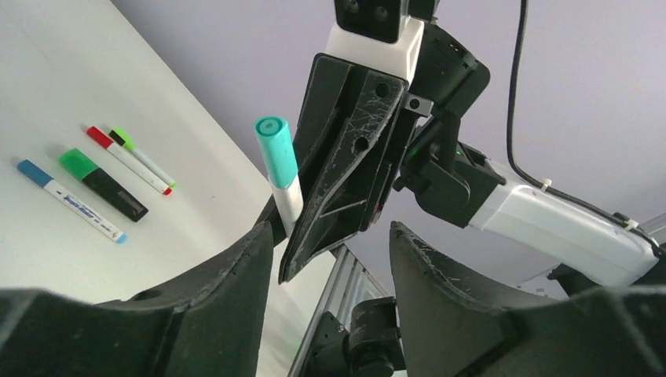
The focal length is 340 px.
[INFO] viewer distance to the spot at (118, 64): 540 mm
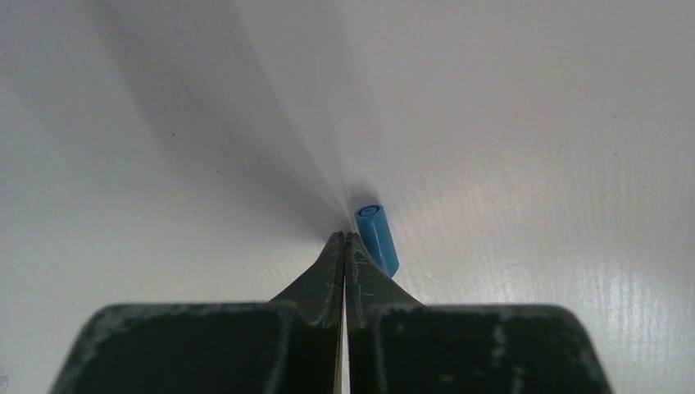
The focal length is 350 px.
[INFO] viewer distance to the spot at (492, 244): 157 mm
